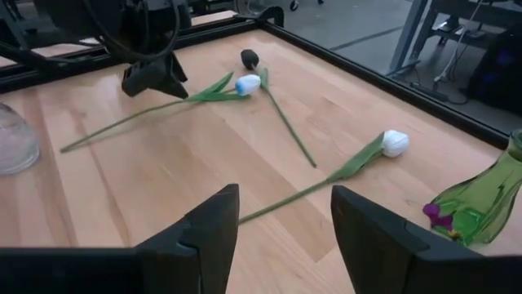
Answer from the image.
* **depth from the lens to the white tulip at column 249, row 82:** 46.1 cm
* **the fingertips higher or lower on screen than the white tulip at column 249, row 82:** lower
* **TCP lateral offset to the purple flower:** 18.2 cm to the right
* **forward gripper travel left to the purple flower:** 15.8 cm
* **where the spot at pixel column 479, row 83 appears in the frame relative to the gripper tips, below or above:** above
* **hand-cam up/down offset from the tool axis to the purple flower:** 11.3 cm down
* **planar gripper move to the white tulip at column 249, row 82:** 3.4 cm to the left, 0.2 cm up
